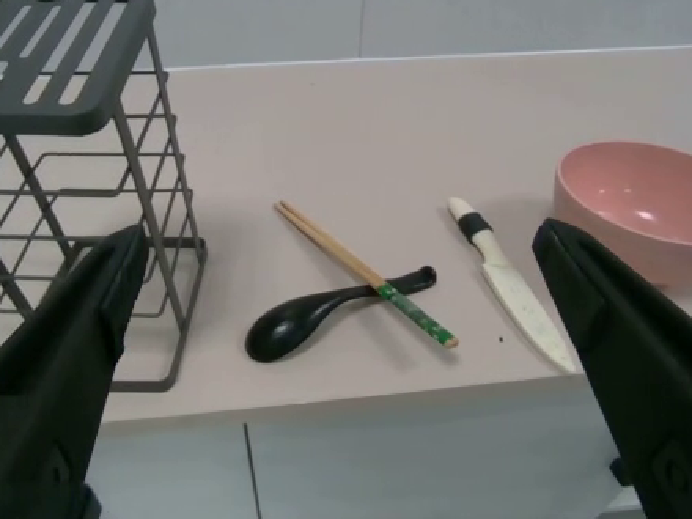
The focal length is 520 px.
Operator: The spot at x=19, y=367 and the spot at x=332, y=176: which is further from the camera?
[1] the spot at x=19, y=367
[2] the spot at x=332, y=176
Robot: 2
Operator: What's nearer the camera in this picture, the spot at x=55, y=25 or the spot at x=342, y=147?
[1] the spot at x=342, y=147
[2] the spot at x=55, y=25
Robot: 2
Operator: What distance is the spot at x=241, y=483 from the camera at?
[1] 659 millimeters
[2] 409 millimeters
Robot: 2
